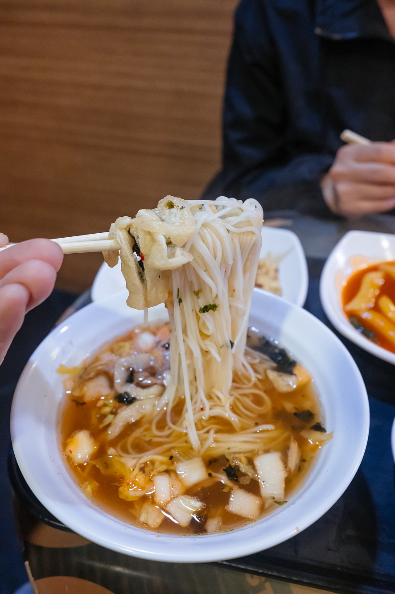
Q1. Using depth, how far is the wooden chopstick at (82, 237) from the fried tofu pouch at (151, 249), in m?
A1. Roughly 0.039 metres

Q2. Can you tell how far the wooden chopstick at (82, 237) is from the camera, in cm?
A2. Roughly 25.5 centimetres

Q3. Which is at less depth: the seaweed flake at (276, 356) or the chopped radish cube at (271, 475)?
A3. The chopped radish cube

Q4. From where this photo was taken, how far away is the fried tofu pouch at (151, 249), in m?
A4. Roughly 0.247 metres

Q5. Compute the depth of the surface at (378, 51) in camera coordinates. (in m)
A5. Roughly 0.473 metres

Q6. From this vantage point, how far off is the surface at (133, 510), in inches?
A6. Roughly 10.3 inches

